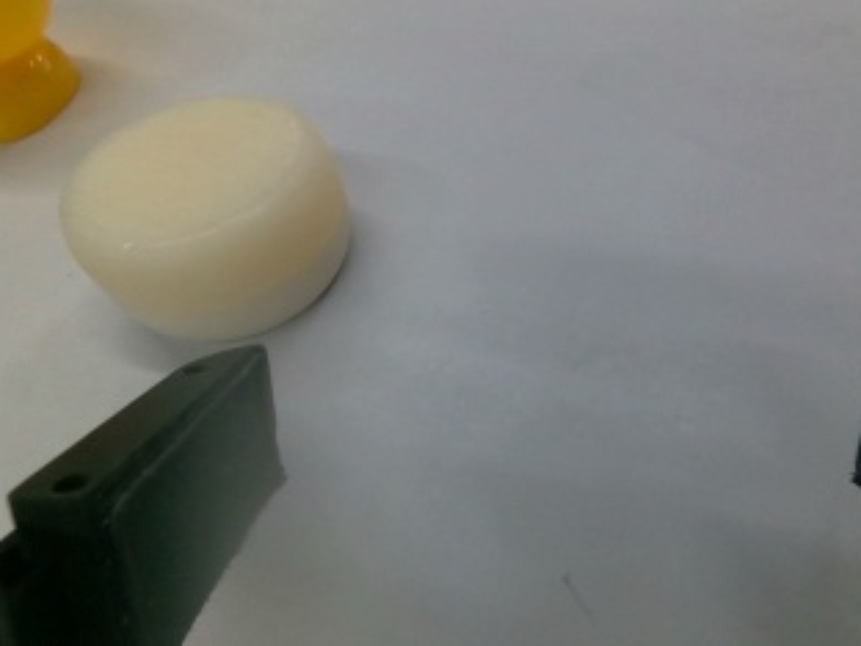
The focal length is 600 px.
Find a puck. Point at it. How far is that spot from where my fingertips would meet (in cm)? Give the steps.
Where the fingertips would meet: at (556, 371), depth ≈ 11.2 cm
Puck: at (208, 213), depth ≈ 13.8 cm
Forward = object depth - fingertip depth = 13.8 - 11.2 = 2.6 cm
Right of the fingertips ≈ -7.8 cm
Down from the fingertips ≈ -3.4 cm
Distance = sqrt(forward^2 + right^2 + down^2) = sqrt(2.6^2 + (-7.8)^2 + (-3.4)^2) = 8.9 cm
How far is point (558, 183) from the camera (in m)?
0.187
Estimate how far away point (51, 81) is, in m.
0.222
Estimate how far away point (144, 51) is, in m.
0.247
